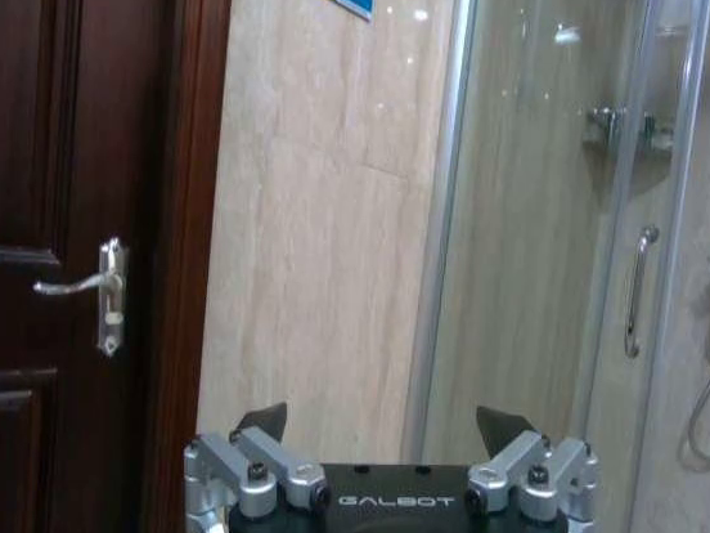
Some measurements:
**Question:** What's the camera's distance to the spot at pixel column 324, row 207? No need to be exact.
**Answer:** 0.82 m

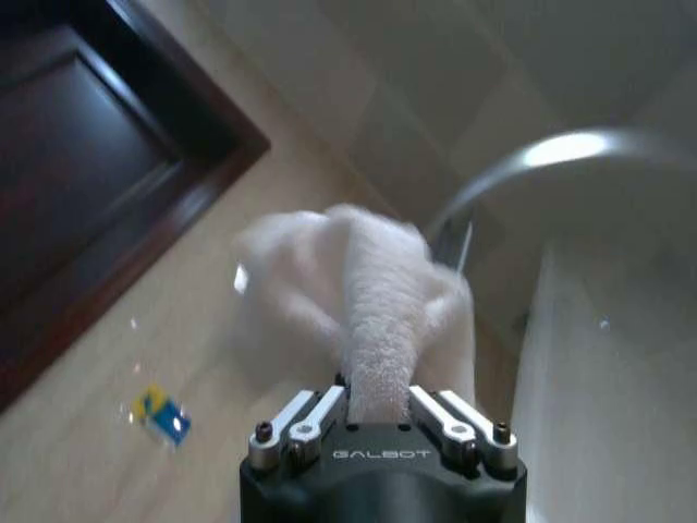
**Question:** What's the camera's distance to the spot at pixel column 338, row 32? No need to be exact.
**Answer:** 1.19 m

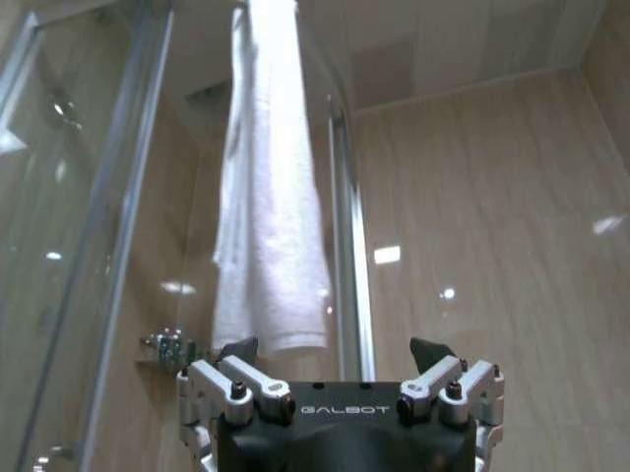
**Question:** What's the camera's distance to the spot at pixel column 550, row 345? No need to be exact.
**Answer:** 1.16 m

